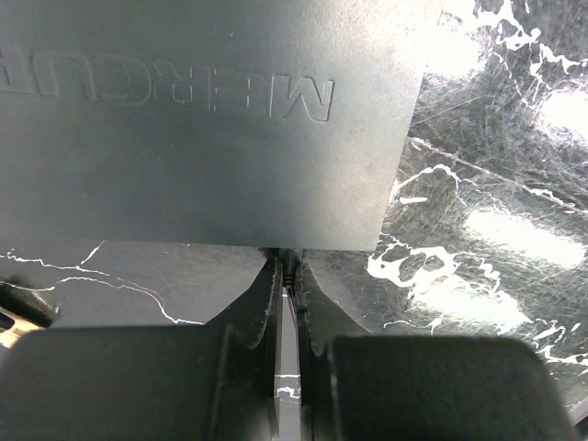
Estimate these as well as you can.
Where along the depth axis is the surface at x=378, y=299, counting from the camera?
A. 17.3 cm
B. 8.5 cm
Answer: A
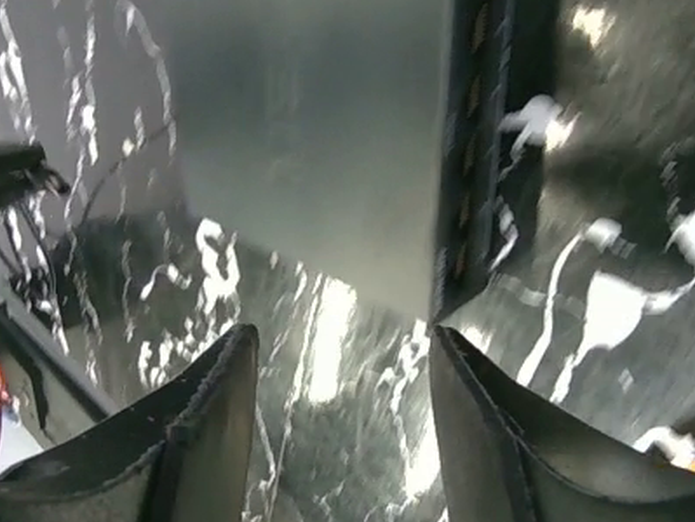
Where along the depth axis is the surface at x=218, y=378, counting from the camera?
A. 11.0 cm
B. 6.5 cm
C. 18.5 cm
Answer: A
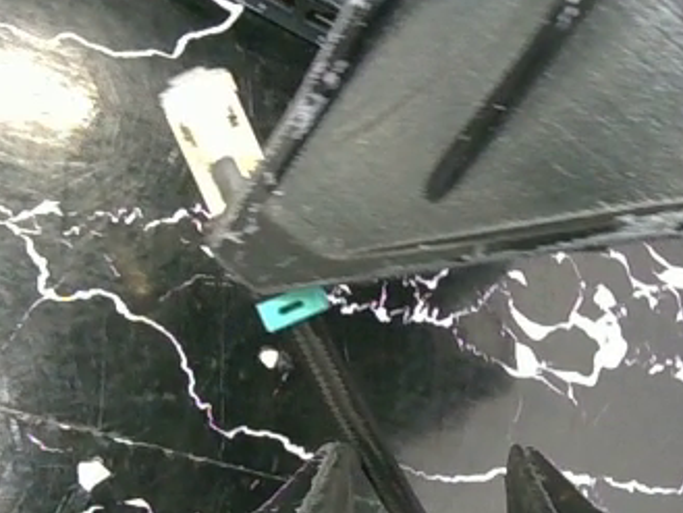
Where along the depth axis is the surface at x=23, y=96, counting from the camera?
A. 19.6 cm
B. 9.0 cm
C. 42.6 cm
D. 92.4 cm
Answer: A
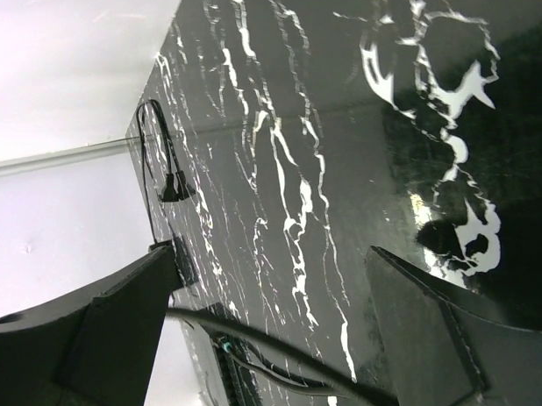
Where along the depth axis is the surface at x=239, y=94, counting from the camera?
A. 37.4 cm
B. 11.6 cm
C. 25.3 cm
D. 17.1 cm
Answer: C
